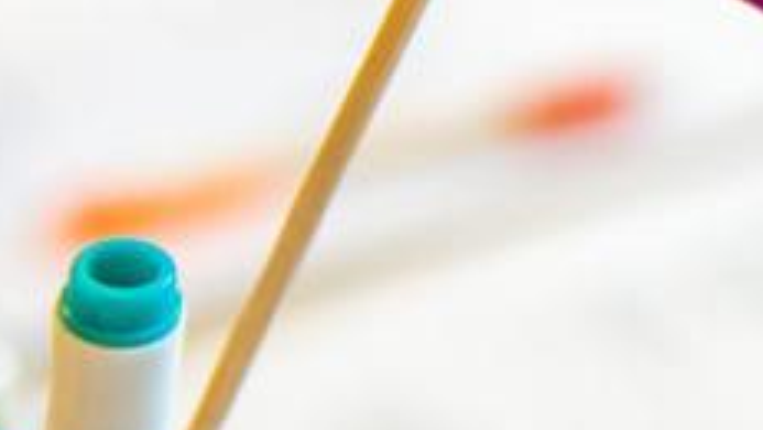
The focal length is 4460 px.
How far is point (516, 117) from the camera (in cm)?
83.0
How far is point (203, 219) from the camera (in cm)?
79.4
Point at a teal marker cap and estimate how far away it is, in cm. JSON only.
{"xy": [120, 292], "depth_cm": 45.9}
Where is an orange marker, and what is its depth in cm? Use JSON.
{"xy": [404, 147], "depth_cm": 81.7}
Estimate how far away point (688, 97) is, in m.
0.842
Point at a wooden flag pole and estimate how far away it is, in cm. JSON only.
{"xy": [328, 176], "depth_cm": 50.9}
